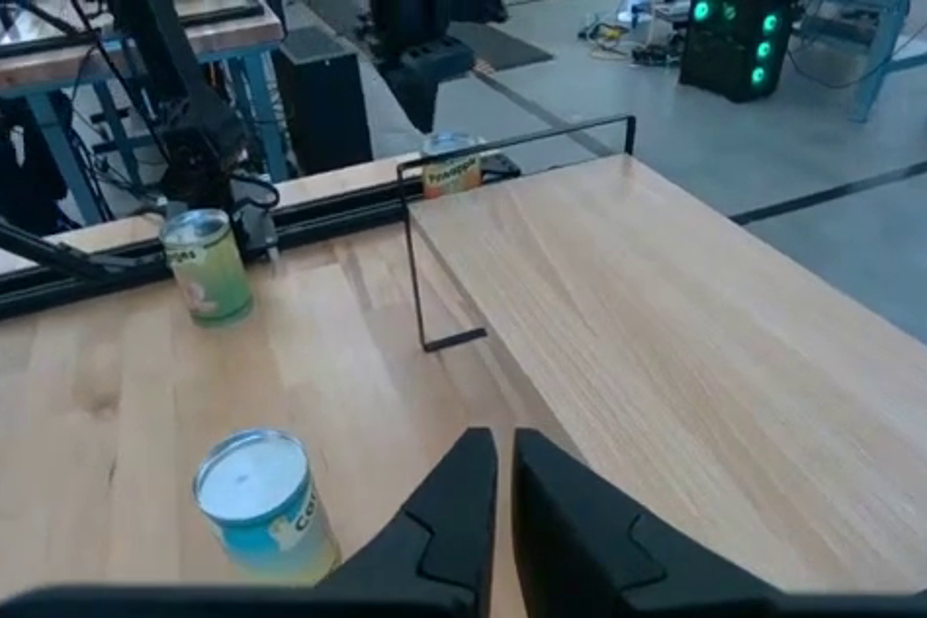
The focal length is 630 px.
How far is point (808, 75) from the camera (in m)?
3.532
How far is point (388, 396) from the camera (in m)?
0.548
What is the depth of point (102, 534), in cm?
46.1
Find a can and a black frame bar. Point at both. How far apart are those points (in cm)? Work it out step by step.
Can: pixel (257, 499), depth ≈ 35.5 cm
Black frame bar: pixel (431, 345), depth ≈ 59.4 cm
Gap across the image ≈ 13.1 cm
Depth gap = 59.4 − 35.5 = 23.9 cm
Distance = √(gap across the image² + depth gap²) = √(13.1² + 23.9²) = 27.3 cm
